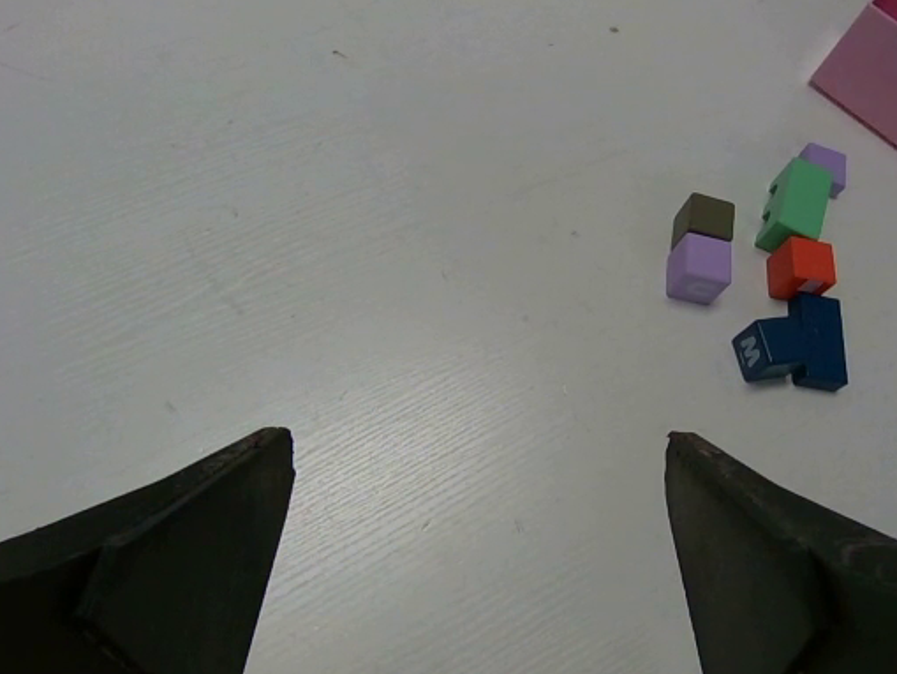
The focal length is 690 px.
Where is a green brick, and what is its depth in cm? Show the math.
Position in the image: (800, 189)
Edges: (768, 201), (824, 216)
Span in the image = sqrt((824 - 768)^2 + (216 - 201)^2) = 58 px
Physical span ≈ 3.7 cm
Depth = focal length * physical span / span in the image = 690 * 3.7 / 58 = 44.0 cm
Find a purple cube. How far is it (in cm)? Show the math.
Position in the image: (698, 265)
Edges: (669, 262), (731, 275)
Span in the image = sqrt((731 - 669)^2 + (275 - 262)^2) = 63 px
Physical span ≈ 3.8 cm
Depth = focal length * physical span / span in the image = 690 * 3.8 / 63 = 41.6 cm
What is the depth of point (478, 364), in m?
0.40
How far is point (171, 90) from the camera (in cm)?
42.5
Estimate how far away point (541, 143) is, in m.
0.46
